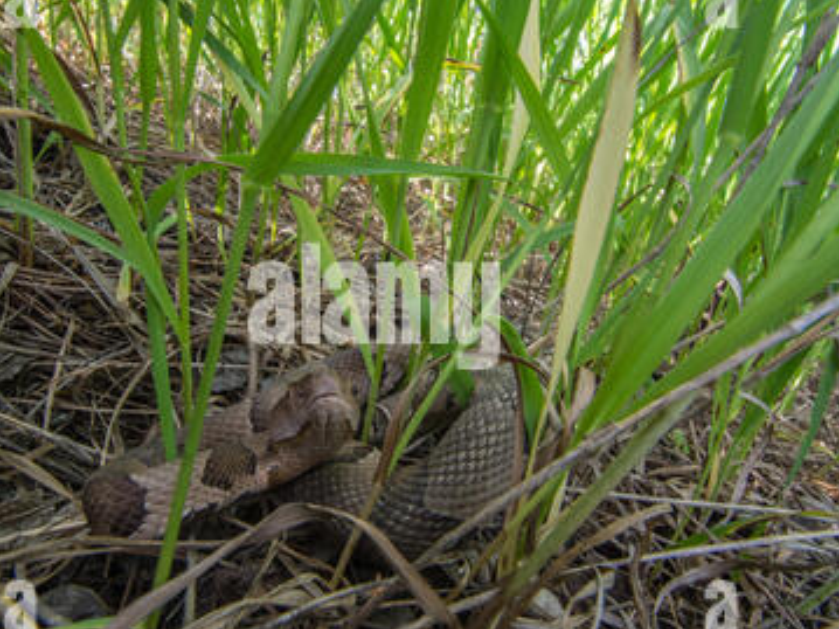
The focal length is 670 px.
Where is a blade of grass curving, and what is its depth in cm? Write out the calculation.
Pixel: (103, 181)
Edges: (29, 31), (181, 333)
Size in pixels = √((181 − 29)² + (333 − 31)²) = 338 px
True size ≈ 12.0 cm
Depth = focal length × true size / size in pixels = 670 × 12.0 / 338 = 23.8 cm
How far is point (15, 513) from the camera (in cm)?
30.9
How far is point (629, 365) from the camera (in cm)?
23.2
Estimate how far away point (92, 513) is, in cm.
29.6
